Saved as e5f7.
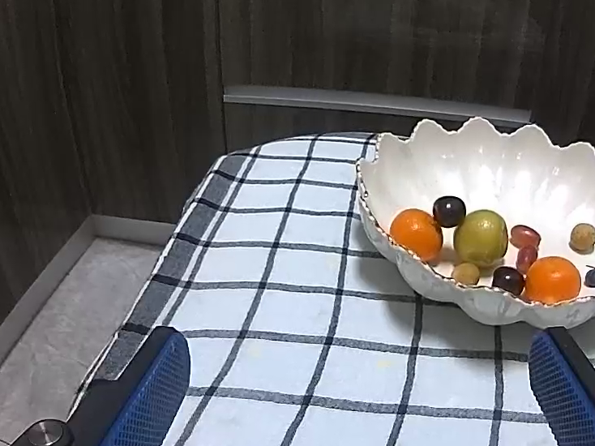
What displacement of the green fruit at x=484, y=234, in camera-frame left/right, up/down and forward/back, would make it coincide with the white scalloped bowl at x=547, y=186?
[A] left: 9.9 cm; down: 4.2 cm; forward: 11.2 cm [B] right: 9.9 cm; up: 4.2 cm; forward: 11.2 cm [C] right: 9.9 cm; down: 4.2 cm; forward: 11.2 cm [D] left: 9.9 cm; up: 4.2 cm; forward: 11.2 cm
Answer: [B]
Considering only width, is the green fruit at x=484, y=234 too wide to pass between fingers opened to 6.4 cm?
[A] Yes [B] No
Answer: [B]
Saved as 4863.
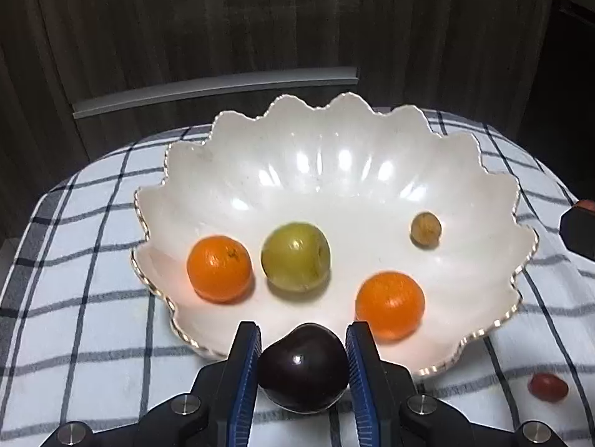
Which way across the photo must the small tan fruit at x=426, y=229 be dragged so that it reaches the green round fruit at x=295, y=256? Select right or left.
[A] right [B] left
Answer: [B]
